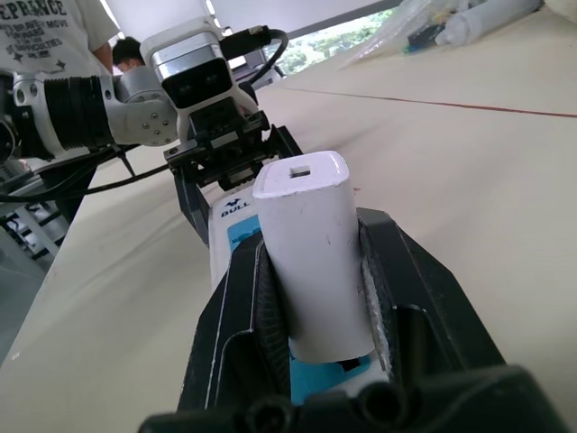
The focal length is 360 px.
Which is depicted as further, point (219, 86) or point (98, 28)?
point (98, 28)

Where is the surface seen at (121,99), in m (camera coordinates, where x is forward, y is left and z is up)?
(0.287, 0.132, 0.095)

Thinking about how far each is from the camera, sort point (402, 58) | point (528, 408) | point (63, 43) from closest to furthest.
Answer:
point (528, 408) < point (402, 58) < point (63, 43)

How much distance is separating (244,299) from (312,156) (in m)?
0.042

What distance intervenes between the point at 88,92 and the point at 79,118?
2.2 cm

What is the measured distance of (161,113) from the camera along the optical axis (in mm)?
296

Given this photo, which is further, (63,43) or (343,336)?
(63,43)

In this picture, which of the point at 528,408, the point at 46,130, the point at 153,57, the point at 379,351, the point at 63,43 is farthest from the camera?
the point at 63,43

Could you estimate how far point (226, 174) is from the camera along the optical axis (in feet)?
0.837

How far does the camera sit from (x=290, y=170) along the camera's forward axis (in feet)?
0.281

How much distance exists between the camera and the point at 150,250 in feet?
0.956

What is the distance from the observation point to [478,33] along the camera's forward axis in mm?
462

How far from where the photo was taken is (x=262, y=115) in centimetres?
23.9

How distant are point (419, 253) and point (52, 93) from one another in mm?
304

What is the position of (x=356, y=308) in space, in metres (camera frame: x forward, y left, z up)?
(0.080, -0.016, -0.021)

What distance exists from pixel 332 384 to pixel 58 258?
35.2 centimetres

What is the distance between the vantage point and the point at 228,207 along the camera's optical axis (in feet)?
0.691

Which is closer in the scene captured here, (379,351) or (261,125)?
(379,351)

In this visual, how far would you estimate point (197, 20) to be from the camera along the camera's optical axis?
0.196m

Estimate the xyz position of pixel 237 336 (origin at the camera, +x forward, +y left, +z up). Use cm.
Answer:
(6.3, 0.8, -2.1)

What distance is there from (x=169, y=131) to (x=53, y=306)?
16.9cm

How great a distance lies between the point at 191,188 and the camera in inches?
9.09
